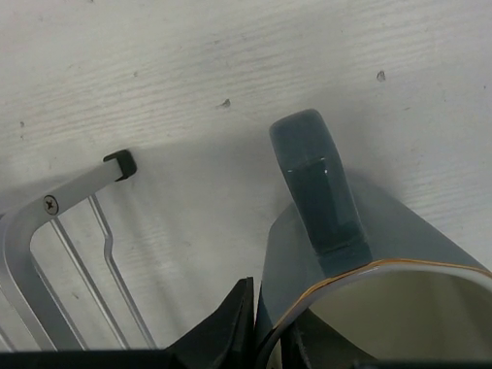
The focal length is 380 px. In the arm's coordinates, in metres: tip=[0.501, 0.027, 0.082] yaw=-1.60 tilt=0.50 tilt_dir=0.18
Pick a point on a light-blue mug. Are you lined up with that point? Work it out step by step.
Light-blue mug: at (352, 258)
Spot straight below the gripper: (265, 267)
Error right in the image ≈ 0.028 m
Error up in the image ≈ 0.026 m
Image right, in the arm's axes = (cos(yaw), sin(yaw)) = (cos(-1.60), sin(-1.60)) = (-0.029, -1.000)
Image up, in the arm's axes = (-sin(yaw), cos(yaw)) = (1.000, -0.029)
Move = error right × image right + error up × image up = 0.028 × (-0.029, -1.000) + 0.026 × (1.000, -0.029) = (0.025, -0.029) m
New position = tip + move = (0.501, 0.027) + (0.025, -0.029) = (0.526, -0.002) m
Length of the move = √(0.025² + (-0.029)²) = 0.038 m
Lined up (within 0.02 m)? 0.038 ≥ 0.02, so no
